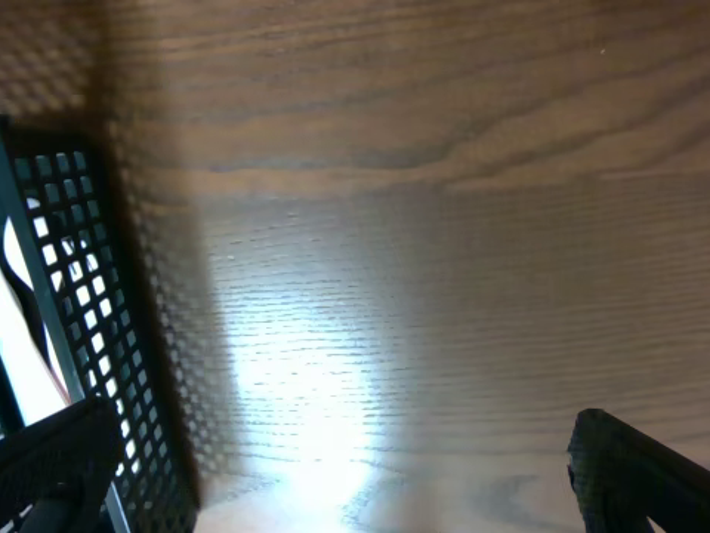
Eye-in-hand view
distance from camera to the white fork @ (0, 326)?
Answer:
27.1 centimetres from the camera.
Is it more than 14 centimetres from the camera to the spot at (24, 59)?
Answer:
yep
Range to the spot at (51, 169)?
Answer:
Around 20.8 centimetres.
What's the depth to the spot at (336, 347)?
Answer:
Close to 28.3 centimetres.
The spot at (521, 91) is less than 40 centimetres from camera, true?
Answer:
yep
